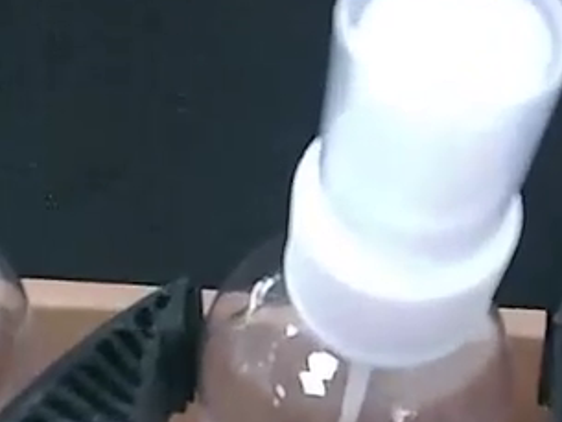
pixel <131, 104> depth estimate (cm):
23
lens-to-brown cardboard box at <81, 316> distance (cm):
17
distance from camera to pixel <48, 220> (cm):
21
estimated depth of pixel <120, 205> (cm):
22
